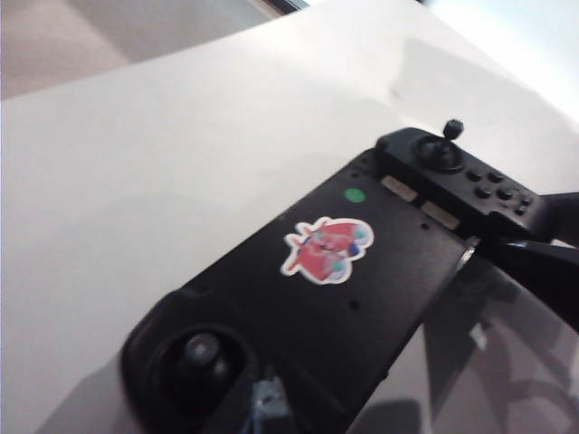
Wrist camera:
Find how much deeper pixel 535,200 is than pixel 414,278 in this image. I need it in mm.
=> 34 millimetres.
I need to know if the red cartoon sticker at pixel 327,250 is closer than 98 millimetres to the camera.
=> No.
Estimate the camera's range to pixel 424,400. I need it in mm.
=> 191 millimetres.
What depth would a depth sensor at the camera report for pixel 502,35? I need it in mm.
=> 1174 millimetres.
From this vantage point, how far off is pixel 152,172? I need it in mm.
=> 218 millimetres.
